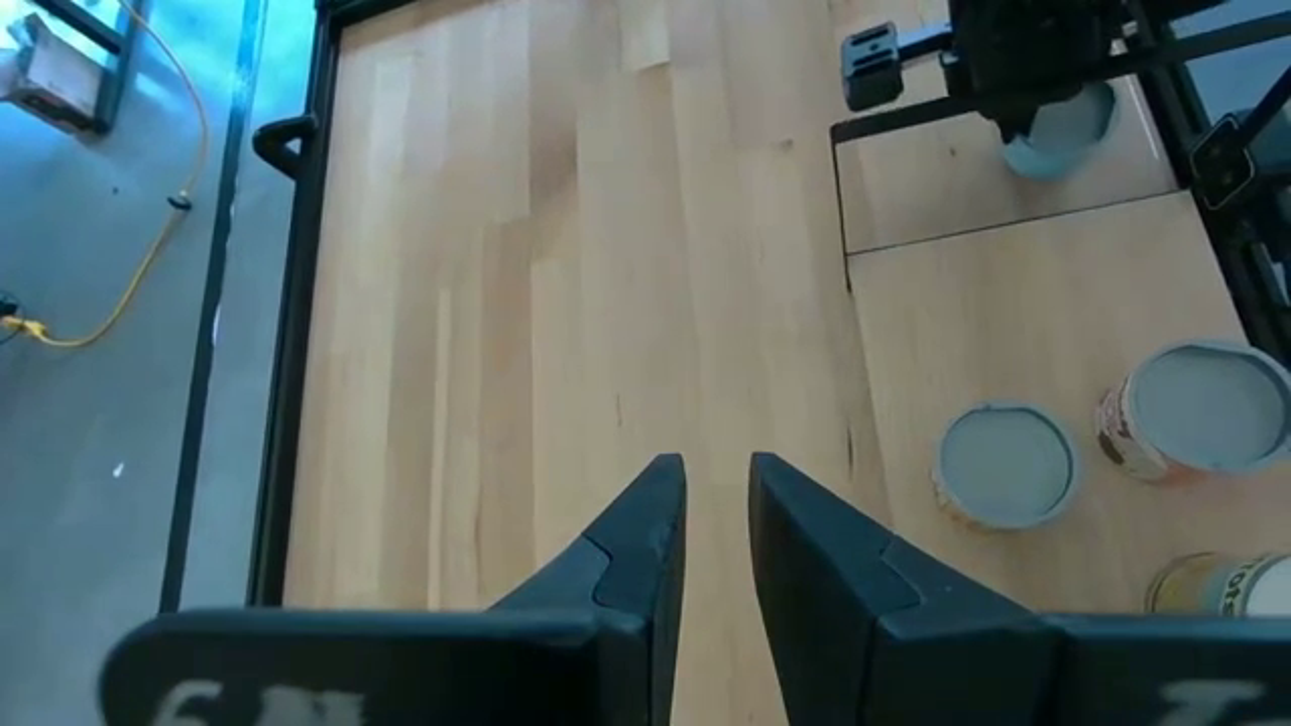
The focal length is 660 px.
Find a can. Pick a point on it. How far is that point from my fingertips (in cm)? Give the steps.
Where the fingertips would meet: pixel (711, 483), depth ≈ 11.0 cm
Can: pixel (1195, 414), depth ≈ 30.4 cm
Ahead = object depth - fingertip depth = 30.4 - 11.0 = 19.4 cm
Right of the fingertips ≈ 24.7 cm
Down from the fingertips ≈ 0.2 cm
Straight-line distance = sqrt(ahead^2 + right^2 + down^2) = sqrt(19.4^2 + 24.7^2 + 0.2^2) = 31.4 cm
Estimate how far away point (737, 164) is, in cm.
53.6
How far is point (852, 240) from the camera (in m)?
0.485
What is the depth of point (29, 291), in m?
2.306
